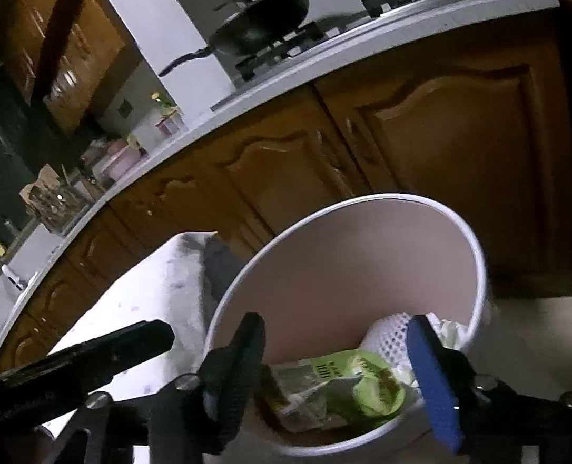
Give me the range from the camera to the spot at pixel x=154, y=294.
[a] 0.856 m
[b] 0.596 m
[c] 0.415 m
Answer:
c
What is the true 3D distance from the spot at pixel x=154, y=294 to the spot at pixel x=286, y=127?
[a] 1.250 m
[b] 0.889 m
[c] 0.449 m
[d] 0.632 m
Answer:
c
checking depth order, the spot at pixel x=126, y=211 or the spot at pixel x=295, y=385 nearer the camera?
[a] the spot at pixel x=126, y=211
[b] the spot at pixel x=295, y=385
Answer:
b
